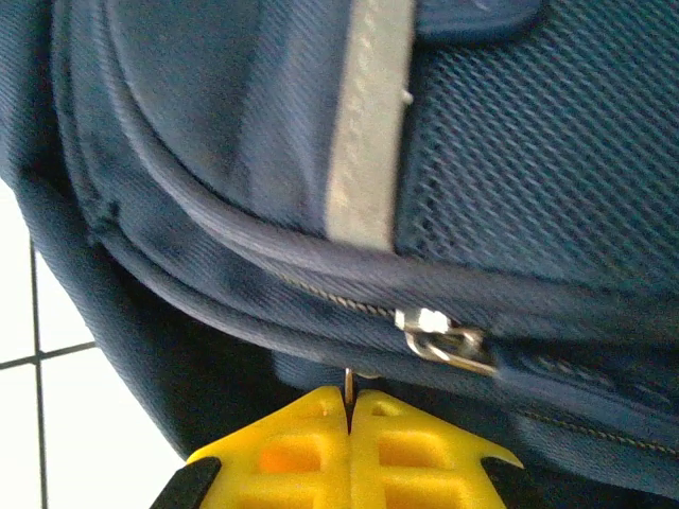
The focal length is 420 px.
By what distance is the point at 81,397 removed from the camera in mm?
170

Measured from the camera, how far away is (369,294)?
62 mm

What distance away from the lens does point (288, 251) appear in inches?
2.42

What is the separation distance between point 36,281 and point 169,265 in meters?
0.145

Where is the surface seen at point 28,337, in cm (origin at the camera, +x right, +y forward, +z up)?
(-13.4, 17.8, -3.4)

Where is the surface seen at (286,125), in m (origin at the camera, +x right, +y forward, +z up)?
(-0.008, 0.065, 0.021)

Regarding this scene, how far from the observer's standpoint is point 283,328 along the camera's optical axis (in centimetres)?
7.3

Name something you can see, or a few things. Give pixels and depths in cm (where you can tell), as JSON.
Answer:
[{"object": "silver slider", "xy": [446, 346], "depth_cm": 6.3}, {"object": "mesh panel", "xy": [530, 138]}]

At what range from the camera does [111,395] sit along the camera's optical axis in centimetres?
16.8

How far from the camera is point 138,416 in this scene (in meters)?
0.165

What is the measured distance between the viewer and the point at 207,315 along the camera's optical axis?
0.249 ft

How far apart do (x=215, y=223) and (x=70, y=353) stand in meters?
0.152

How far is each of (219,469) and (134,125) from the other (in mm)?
56

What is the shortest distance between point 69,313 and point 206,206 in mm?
152

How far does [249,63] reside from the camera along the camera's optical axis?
0.069 m

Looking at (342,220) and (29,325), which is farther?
(29,325)

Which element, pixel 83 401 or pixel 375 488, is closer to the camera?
pixel 375 488

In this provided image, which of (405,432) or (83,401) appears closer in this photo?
(405,432)
